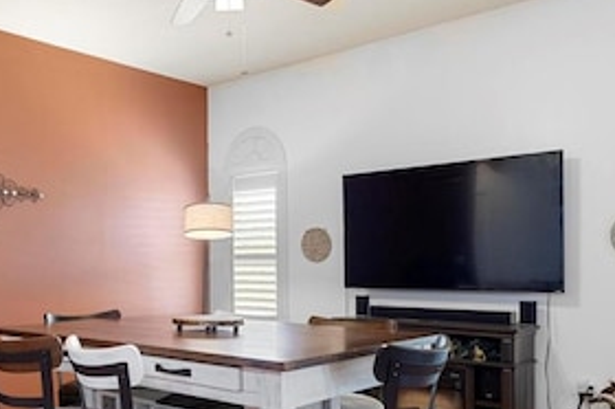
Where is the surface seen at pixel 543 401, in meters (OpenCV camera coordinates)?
(1.47, 1.27, 4.32)

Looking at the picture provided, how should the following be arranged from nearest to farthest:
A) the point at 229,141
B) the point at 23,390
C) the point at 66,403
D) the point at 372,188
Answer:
the point at 66,403 < the point at 23,390 < the point at 372,188 < the point at 229,141

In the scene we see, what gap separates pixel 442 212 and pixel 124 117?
2711 millimetres

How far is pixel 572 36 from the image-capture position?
4476 mm

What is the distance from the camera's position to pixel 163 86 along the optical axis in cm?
584

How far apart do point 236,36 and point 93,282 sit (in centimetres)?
223

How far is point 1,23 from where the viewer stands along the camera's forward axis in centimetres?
439

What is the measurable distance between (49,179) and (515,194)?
331 cm

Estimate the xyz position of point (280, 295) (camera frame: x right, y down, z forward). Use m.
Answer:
(-0.26, 0.80, 5.59)

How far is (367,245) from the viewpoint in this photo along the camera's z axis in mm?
4984

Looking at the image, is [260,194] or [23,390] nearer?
[23,390]

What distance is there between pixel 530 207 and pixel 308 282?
6.03 feet

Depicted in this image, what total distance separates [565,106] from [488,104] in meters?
0.48

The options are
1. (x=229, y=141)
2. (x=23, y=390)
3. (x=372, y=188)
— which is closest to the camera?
(x=23, y=390)

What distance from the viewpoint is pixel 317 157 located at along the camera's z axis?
18.1ft

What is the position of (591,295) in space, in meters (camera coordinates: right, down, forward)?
(1.68, 0.58, 4.24)

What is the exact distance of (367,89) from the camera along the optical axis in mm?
5298

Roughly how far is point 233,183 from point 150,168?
81 centimetres

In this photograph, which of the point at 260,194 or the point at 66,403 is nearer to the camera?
the point at 66,403

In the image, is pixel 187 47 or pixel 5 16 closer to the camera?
pixel 5 16

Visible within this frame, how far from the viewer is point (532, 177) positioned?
439cm

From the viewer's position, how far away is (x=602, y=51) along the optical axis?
14.3 feet

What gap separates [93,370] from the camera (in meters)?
1.82
